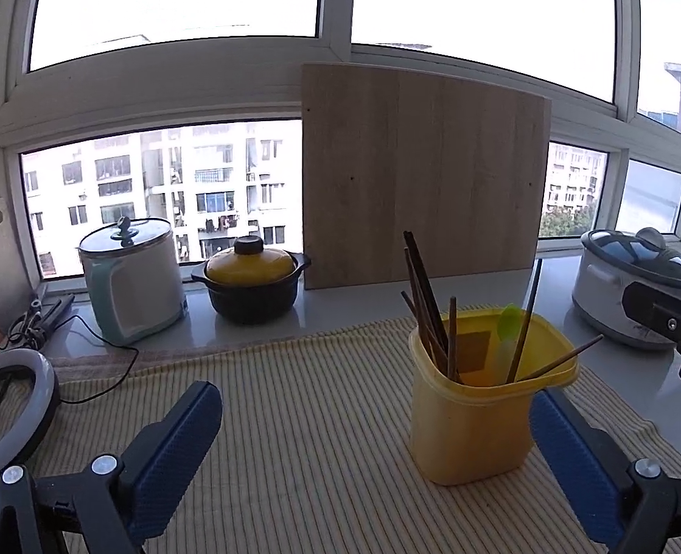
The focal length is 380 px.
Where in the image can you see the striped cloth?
[310, 504]

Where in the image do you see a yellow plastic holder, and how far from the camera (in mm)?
(467, 420), 261 mm

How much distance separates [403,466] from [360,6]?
792 mm

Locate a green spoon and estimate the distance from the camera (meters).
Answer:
[510, 321], 0.349 meters

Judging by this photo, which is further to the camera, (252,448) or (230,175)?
(230,175)

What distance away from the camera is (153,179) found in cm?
65.6

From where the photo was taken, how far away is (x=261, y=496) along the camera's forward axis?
1.000 feet

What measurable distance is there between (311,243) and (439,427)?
45.6 centimetres

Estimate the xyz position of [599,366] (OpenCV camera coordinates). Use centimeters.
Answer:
(40.4, 14.1, 47.5)

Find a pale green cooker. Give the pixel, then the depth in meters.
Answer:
(133, 280), 0.490 meters

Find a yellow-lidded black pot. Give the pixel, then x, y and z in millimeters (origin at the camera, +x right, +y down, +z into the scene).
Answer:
(252, 285), at (-131, 12, 550)

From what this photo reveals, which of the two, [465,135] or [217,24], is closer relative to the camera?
[217,24]

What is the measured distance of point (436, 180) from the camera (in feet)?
2.281

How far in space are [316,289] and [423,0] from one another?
665mm

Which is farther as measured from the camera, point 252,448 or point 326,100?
point 326,100

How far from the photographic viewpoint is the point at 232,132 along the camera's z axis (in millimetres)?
662

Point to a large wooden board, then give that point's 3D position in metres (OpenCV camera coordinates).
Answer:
(419, 181), at (0.148, -0.182, 0.688)

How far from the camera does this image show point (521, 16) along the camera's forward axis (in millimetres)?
693

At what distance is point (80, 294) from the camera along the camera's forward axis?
2.127 feet

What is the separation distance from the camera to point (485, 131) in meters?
0.682

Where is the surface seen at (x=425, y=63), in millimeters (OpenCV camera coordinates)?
(169, -445, 676)

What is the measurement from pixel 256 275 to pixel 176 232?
267 millimetres

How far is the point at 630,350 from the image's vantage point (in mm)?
507
